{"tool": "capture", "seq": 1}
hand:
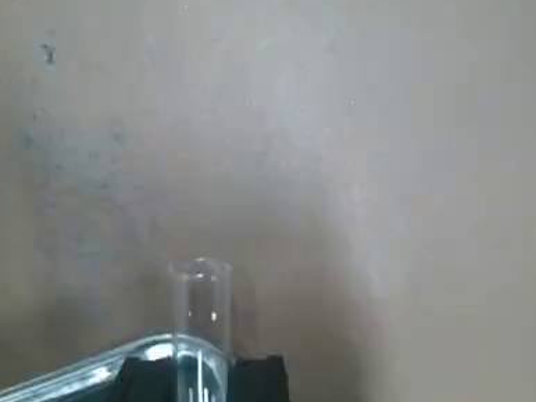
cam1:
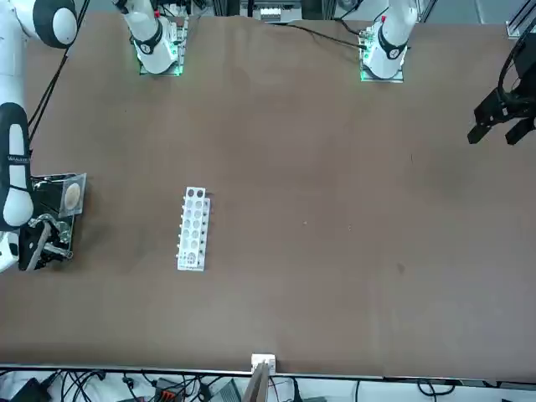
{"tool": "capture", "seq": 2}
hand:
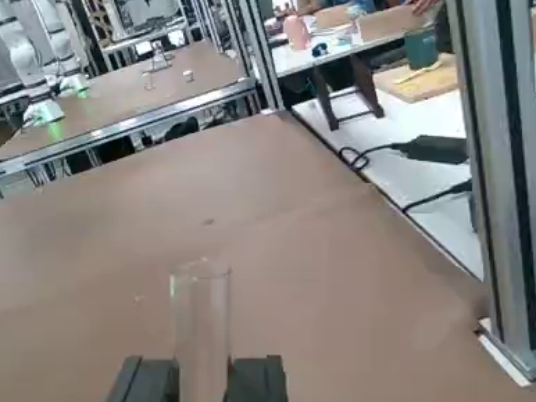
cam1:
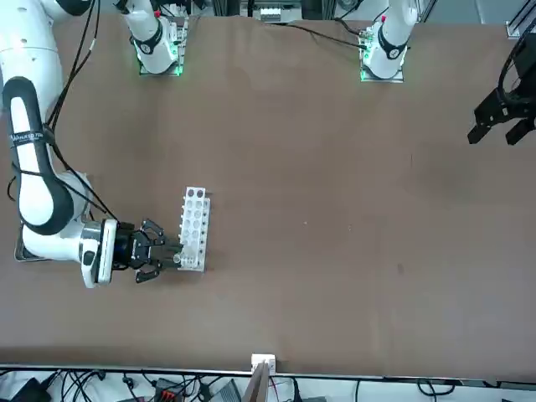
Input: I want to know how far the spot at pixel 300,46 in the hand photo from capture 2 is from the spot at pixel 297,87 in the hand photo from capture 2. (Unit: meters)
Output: around 0.438 m
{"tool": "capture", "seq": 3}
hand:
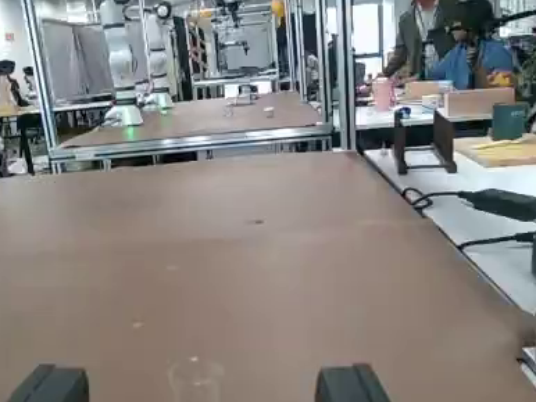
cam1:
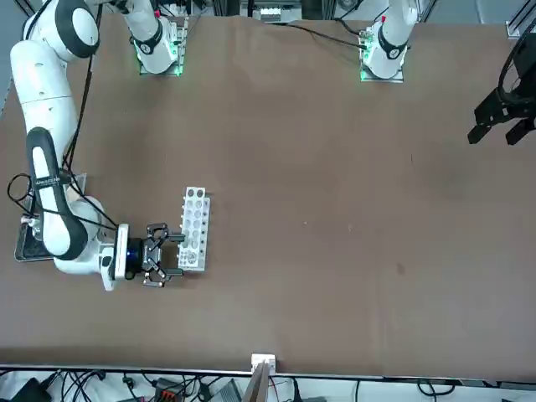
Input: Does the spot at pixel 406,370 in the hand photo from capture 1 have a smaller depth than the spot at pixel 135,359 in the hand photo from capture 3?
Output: yes
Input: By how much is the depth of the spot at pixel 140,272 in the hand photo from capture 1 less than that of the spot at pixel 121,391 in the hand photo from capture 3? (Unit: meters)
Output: 0.283 m
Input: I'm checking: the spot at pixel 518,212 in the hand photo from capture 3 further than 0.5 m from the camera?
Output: yes
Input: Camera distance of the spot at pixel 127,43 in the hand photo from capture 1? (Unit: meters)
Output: around 0.193 m
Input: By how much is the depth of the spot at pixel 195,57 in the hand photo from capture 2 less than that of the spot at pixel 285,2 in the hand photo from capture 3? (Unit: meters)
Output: 1.835 m
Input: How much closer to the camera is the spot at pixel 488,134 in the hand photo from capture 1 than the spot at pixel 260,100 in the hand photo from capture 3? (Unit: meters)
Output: 3.761 m
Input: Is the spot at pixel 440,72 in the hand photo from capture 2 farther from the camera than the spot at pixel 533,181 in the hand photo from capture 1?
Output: yes
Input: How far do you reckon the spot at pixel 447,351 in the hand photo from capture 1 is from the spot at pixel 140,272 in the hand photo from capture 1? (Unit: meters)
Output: around 0.113 m
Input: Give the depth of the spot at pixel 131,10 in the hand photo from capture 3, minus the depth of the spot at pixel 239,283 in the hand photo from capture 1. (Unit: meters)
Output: 2.915 m
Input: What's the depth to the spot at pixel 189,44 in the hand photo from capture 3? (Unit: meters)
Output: around 6.012 m
